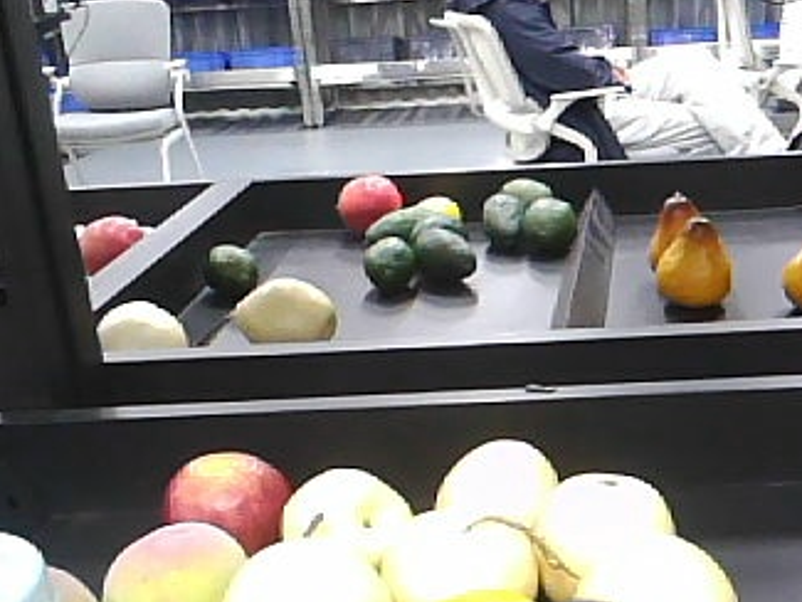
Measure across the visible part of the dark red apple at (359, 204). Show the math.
Actual span ≈ 7.8 cm
Opposite edges: (340, 218), (390, 182)
Span in pixels = √((390 − 340)² + (218 − 182)²) = 62 px
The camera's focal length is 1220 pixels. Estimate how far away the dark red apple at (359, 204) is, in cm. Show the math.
Distance = focal length × actual span / span in pixels = 1220 × 7.8 / 62 = 153.5 cm
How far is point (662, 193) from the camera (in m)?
1.571
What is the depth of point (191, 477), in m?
0.732
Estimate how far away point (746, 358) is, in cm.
91.4
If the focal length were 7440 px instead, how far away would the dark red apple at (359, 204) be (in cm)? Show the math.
Distance = focal length × actual span / span in pixels = 7440 × 7.8 / 62 = 936.0 cm
